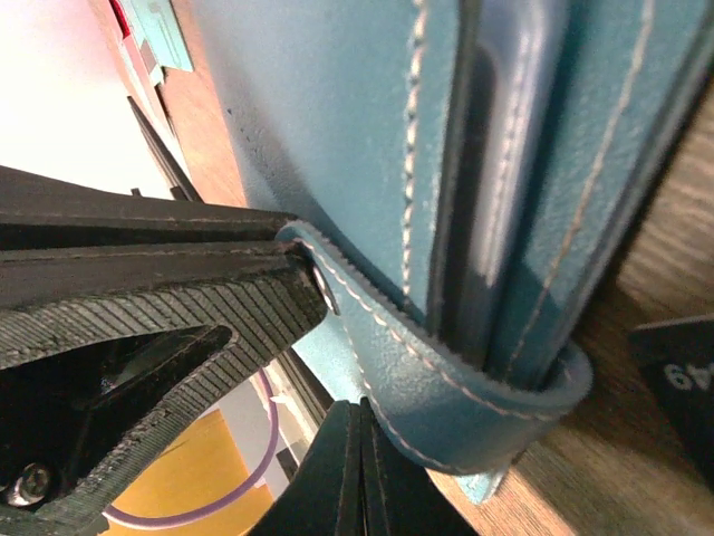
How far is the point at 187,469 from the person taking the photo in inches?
132.16

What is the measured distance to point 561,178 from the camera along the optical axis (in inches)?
1.79

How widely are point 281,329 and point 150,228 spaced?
29mm

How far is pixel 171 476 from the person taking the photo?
3.34 meters

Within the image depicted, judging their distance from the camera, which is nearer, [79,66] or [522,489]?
[522,489]

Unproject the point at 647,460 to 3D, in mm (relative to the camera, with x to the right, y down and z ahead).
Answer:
(36, 24, 53)

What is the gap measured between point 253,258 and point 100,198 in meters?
0.03

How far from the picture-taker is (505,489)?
9.1 cm

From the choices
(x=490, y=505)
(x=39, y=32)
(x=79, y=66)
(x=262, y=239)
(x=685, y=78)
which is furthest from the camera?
(x=79, y=66)

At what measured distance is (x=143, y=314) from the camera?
66 mm

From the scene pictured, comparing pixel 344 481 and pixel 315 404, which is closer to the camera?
pixel 344 481

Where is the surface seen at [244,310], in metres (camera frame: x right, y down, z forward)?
(-0.019, 0.007, 0.074)

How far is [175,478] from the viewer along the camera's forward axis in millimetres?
3328

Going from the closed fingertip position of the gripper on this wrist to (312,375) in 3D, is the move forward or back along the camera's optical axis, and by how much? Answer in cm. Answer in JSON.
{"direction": "forward", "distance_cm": 15.8}

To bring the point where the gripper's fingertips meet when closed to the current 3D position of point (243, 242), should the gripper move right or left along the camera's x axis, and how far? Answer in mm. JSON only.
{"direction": "left", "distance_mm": 20}

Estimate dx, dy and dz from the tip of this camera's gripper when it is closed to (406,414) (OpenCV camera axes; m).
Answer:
(0.006, -0.012, -0.029)

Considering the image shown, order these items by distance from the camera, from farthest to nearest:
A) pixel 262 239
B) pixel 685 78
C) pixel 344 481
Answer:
pixel 262 239 → pixel 344 481 → pixel 685 78

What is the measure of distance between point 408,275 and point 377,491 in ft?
0.10

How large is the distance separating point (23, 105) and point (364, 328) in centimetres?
60.9

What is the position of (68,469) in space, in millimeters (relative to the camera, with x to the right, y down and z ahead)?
(-55, 39, 83)

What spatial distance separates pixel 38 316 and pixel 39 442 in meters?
0.04

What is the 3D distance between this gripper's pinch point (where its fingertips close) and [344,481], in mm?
34

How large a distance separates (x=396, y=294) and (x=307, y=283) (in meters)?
0.02

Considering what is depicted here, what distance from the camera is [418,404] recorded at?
63 mm

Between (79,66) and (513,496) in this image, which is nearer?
(513,496)

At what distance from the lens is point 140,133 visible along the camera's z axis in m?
0.59

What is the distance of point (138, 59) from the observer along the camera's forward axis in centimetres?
25.8
